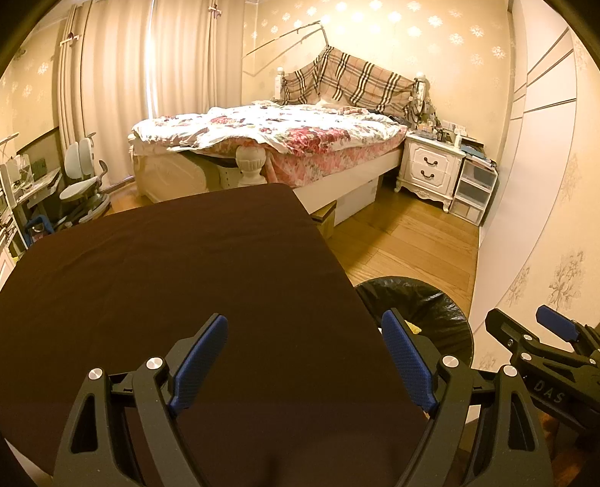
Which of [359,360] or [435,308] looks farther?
[435,308]

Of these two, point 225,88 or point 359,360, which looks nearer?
point 359,360

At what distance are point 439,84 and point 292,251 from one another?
2.379 metres

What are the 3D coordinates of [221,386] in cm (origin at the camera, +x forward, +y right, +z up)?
(16.2, -6.6, -11.9)

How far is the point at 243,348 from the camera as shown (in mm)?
193

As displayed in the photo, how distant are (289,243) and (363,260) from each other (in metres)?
0.962

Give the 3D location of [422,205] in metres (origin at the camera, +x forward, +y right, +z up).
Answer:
(1.812, 1.053, 0.336)

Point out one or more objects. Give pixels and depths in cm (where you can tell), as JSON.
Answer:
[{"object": "desk chair", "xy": [82, 181]}, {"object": "dark brown cloth", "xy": [167, 272], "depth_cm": 26.9}, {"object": "white nightstand", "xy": [430, 165], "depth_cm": 165.7}, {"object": "floral quilt", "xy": [270, 131]}]

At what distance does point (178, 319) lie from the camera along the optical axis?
0.213 metres

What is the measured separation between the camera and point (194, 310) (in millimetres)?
225

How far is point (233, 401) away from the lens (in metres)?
0.152

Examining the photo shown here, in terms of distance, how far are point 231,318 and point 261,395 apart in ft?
0.282

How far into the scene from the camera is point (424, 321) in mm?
416

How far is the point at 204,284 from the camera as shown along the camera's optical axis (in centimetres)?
25.6

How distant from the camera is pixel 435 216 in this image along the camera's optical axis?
1.677 m

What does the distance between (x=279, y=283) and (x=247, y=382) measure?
12.0 cm

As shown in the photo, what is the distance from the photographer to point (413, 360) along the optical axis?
0.074 m

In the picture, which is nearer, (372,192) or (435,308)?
(435,308)
